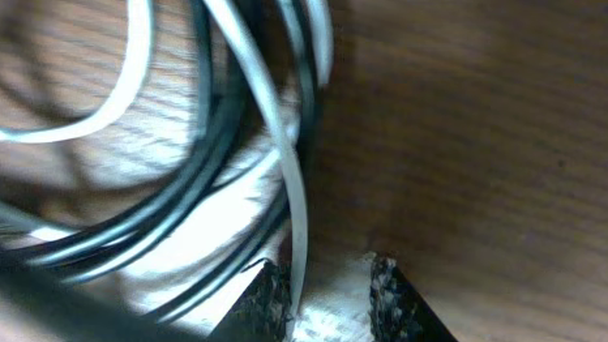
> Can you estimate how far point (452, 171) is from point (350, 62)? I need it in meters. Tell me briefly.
I get 0.031 metres.
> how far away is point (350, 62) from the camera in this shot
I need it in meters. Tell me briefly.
Maybe 0.085 metres.
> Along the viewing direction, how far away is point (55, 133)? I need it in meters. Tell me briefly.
I'd say 0.096 metres.
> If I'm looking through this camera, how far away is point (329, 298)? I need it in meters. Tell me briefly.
I'd estimate 0.100 metres.
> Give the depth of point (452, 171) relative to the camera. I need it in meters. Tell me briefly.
Roughly 0.089 metres from the viewpoint.
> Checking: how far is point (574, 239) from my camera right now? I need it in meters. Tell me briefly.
I'd say 0.089 metres.
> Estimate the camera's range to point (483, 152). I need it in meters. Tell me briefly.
That's 0.087 metres.
